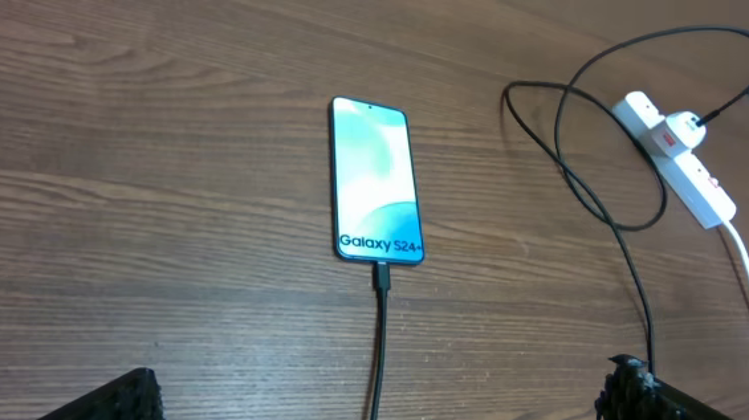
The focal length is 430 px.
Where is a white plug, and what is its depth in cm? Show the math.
Pixel: (670, 134)
Endpoints: (638, 92), (732, 215)
Span in pixels = sqrt((732 - 638)**2 + (215 - 92)**2) = 155 px
True span ~ 20.3 cm
Distance = focal length * true span / span in pixels = 430 * 20.3 / 155 = 56.3 cm
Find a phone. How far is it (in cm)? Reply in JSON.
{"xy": [375, 203], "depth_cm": 35.8}
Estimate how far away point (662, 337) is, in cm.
43.9
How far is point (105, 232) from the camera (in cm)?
27.3
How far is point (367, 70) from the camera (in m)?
0.43
